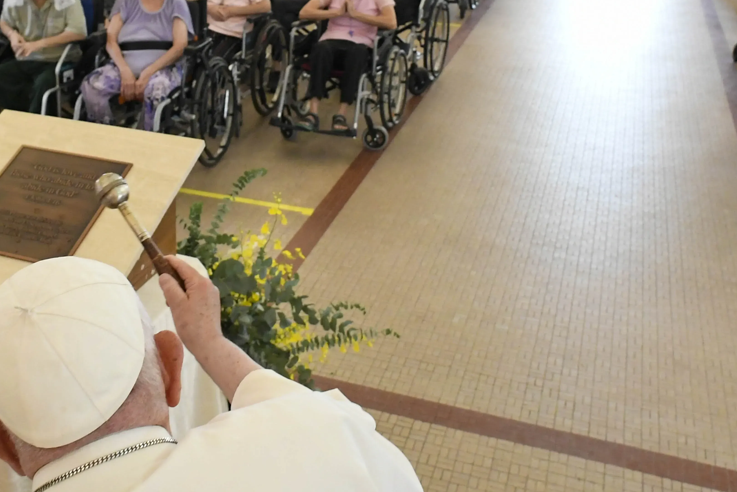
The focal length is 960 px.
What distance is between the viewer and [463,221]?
4.76m

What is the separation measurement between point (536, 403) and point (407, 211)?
5.45 ft

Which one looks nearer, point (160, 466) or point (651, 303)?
point (160, 466)

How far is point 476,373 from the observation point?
3500 millimetres

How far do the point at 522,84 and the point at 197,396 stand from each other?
16.7ft

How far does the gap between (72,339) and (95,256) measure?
45.2 inches

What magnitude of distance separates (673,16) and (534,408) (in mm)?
6939

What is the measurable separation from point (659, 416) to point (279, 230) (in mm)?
1891

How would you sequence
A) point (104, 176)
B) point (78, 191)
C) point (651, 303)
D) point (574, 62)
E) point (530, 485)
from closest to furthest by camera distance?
1. point (104, 176)
2. point (78, 191)
3. point (530, 485)
4. point (651, 303)
5. point (574, 62)

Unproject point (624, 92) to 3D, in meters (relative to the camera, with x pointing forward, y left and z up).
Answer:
(6.94, -1.77, 1.09)

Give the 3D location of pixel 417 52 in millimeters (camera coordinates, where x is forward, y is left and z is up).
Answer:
(6250, -308, 1258)

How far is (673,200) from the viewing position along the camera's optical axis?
5.16 metres

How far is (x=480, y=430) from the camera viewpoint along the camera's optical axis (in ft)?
10.5

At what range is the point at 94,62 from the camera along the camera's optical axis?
17.0 feet

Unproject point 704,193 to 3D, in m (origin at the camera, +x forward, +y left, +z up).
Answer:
(5.28, -1.73, 0.28)

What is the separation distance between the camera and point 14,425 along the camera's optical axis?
106cm

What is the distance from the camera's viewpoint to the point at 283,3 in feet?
20.5

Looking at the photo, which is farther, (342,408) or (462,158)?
(462,158)

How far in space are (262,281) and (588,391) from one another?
1469 millimetres

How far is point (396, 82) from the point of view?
5.77m

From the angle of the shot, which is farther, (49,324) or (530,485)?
(530,485)

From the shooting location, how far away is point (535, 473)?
3030 millimetres

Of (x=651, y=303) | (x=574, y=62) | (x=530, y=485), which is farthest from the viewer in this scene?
(x=574, y=62)
